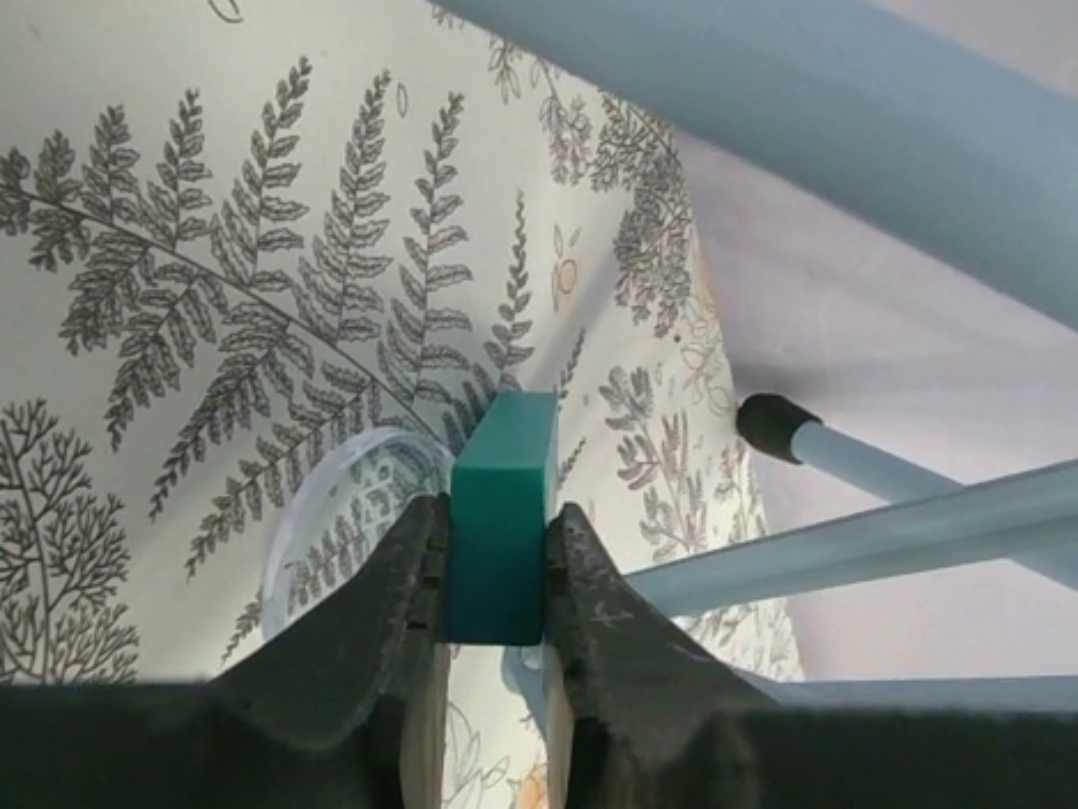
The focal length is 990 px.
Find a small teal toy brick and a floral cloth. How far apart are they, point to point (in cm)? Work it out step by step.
Small teal toy brick: pixel (506, 476), depth: about 13.8 cm
Floral cloth: pixel (54, 207), depth: about 11.8 cm
Gap across the image: about 6.4 cm
Depth gap = 13.8 - 11.8 = 2.0 cm
Straight-line distance = sqrt(gap across the image^2 + depth gap^2) = sqrt(6.4^2 + 2.0^2) = 6.7 cm
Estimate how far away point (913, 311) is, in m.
0.270
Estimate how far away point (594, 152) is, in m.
0.219
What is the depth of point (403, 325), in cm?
17.6
